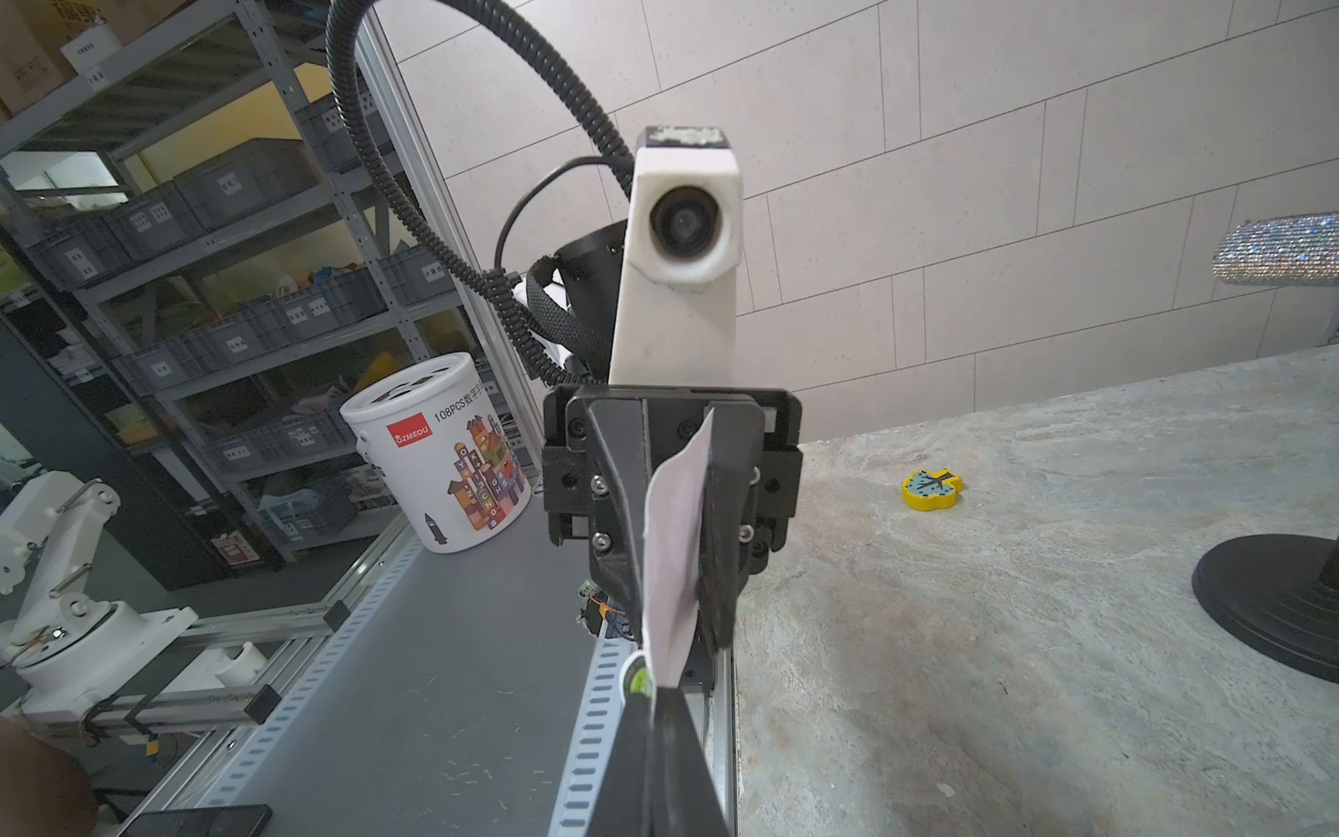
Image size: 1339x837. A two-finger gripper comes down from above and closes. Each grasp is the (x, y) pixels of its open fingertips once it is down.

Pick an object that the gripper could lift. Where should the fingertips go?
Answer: [[886, 495], [979, 491]]

